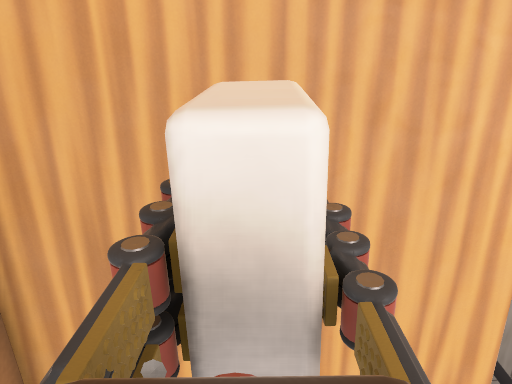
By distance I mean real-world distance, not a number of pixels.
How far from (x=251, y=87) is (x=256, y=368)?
3.34 inches

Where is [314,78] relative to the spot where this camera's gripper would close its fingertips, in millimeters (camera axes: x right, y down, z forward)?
(46, -105, 140)

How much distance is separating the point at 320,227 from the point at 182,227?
33mm

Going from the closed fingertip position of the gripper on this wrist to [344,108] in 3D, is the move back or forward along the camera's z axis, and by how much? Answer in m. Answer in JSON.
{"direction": "forward", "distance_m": 0.149}

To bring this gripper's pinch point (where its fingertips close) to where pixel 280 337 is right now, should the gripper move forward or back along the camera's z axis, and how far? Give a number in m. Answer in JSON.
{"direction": "back", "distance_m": 0.067}

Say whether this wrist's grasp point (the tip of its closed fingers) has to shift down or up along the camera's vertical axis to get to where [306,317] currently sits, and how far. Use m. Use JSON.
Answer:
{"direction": "down", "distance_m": 0.019}

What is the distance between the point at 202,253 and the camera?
0.306 feet

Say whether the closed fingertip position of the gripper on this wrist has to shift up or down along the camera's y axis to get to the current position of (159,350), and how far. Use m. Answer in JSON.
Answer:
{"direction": "down", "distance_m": 0.031}

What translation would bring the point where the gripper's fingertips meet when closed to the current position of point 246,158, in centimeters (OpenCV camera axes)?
(-0.3, -2.1, -8.4)

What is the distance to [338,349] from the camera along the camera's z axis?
408 mm

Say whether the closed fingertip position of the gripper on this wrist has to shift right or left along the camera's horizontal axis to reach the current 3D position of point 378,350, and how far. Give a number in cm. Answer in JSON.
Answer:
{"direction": "right", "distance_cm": 2.6}

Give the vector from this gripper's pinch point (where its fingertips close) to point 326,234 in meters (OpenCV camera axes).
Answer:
(0.024, 0.002, -0.031)

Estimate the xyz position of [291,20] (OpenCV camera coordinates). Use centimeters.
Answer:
(2.7, -13.1, 29.3)

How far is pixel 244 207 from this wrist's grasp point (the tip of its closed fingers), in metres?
0.080

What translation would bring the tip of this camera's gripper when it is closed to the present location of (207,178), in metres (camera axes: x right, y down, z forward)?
(-0.012, -0.016, -0.082)

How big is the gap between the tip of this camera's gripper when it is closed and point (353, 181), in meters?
0.193

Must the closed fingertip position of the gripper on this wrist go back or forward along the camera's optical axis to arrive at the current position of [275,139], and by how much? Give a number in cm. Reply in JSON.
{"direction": "back", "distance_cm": 8.6}

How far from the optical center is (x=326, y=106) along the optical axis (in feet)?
1.039

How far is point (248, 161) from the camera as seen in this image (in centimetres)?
8.5
